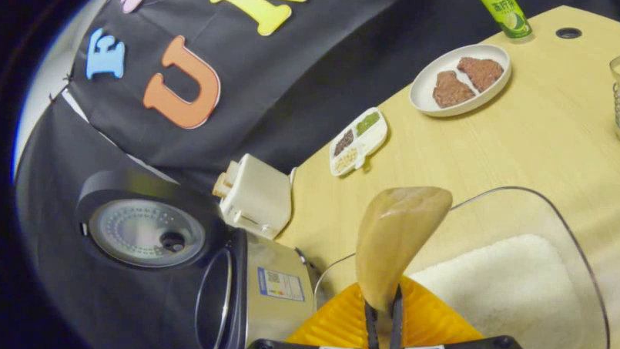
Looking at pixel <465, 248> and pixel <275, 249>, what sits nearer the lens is pixel <465, 248>.
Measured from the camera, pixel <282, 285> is 10.0 inches away.
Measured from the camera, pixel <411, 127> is 16.8 inches away.
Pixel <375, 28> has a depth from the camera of 21.1 inches.
